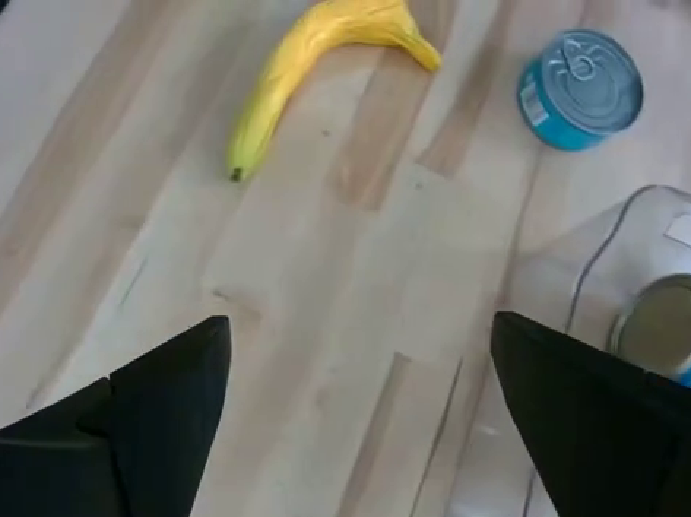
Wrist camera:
Prompt: Is the fingertip distance to the banana shorter than 20 centimetres? Yes or no?
Response: no

Prompt: Is the can @ x=582, y=79 sitting left or right of the fingertips?
Response: right

Prompt: Compute the distance along the gripper's forward axis from the finger tips to the can @ x=582, y=79. A rough figure will do.
Response: 28 centimetres

